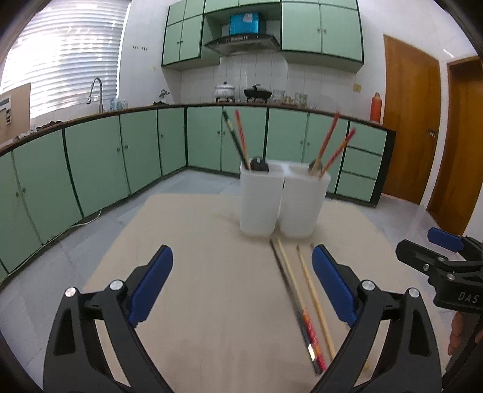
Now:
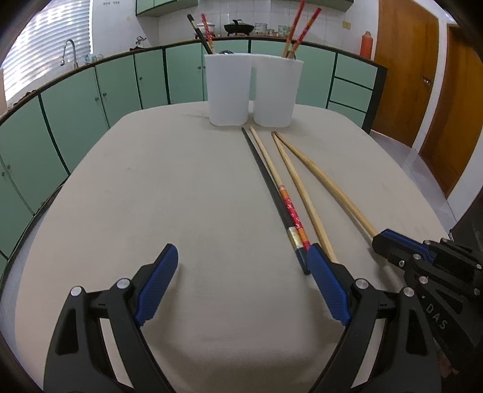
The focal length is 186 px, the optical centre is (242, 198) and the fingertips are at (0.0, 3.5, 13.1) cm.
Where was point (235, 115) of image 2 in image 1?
[264, 226]
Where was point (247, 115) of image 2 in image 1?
[274, 224]
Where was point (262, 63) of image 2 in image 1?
[292, 182]
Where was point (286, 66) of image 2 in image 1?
[314, 186]
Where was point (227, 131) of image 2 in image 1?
[257, 244]
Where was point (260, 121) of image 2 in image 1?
[286, 232]
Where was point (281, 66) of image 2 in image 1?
[309, 186]
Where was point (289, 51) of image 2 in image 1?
[318, 175]
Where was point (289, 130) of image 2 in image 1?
[311, 239]
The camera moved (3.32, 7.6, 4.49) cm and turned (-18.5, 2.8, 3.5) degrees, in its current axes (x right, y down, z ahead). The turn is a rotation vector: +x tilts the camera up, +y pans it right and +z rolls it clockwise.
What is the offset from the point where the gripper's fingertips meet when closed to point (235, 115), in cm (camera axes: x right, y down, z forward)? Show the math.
In image 1: (264, 226)
Lens distortion: too large to triangulate
Estimated depth ≈ 27.5 cm
Right of the camera ≈ -1.3 cm
Down from the camera ≈ -13.2 cm
From the fingertips = (right, down, depth) − fingertips = (-1.3, -13.2, 27.5) − (0.0, 3.5, 13.1) = (-1.3, -16.7, 14.4) cm
Between the fingers? no
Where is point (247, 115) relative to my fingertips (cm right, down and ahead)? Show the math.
In image 1: (274, 224)
Lens distortion: too large to triangulate
Estimated depth ≈ 28.5 cm
Right of the camera ≈ 0.7 cm
Down from the camera ≈ -13.8 cm
From the fingertips = (right, down, depth) − fingertips = (0.7, -13.8, 28.5) − (0.0, 3.5, 13.1) = (0.7, -17.3, 15.4) cm
Between the fingers? no
